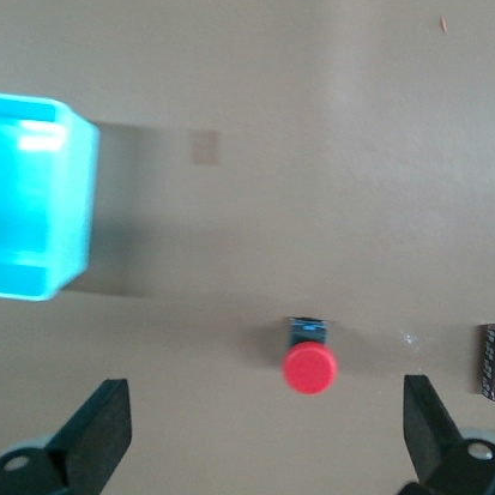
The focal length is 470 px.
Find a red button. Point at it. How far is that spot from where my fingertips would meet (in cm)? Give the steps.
Where the fingertips would meet: at (269, 388), depth ≈ 16.4 cm
Red button: at (309, 366), depth ≈ 33.2 cm
Ahead = object depth - fingertip depth = 33.2 - 16.4 = 16.8 cm
Right of the fingertips ≈ 1.8 cm
Down from the fingertips ≈ 4.8 cm
Total distance = √(ahead² + right² + down²) = √(16.8² + 1.8² + 4.8²) = 17.6 cm
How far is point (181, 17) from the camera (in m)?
0.391
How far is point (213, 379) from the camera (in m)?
0.409
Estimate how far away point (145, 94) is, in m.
0.394
